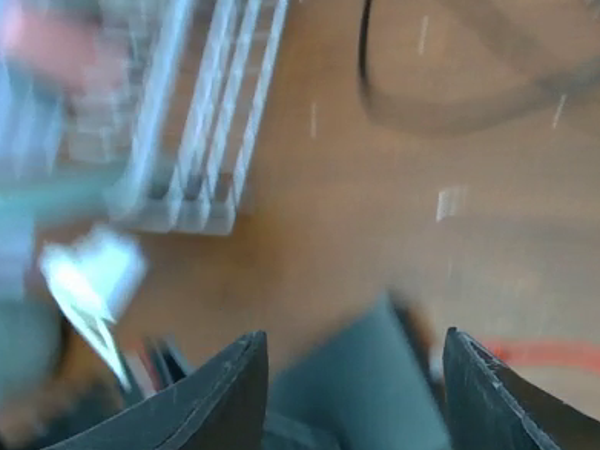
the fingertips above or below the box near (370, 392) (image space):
above
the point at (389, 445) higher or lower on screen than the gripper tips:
lower
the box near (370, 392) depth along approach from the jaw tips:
9 cm
